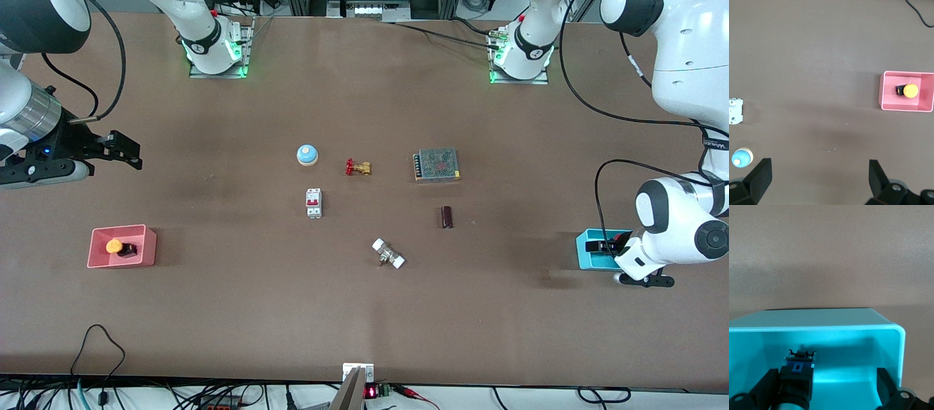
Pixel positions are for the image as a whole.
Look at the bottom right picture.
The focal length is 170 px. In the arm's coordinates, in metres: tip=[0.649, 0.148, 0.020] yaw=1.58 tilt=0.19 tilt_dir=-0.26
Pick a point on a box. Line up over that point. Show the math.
Box: pixel (888, 333)
Where the gripper would land: (831, 356)
Gap right in the picture ~ 0.053 m
Gap up in the picture ~ 0.048 m
Picture right, in the arm's axes = (cos(yaw), sin(yaw)) = (cos(1.58), sin(1.58)) = (-0.009, 1.000)
Picture up, in the arm's axes = (-sin(yaw), cos(yaw)) = (-1.000, -0.009)
Move = gap right * picture right + gap up * picture up = 0.053 * (-0.009, 1.000) + 0.048 * (-1.000, -0.009) = (-0.048, 0.053) m
Target = tip + move = (0.649, 0.148) + (-0.048, 0.053) = (0.601, 0.201) m
Length of the move = sqrt((-0.048)**2 + 0.053**2) = 0.072 m
Lined up before moving (within 0.02 m)? 0.072 >= 0.02, so no
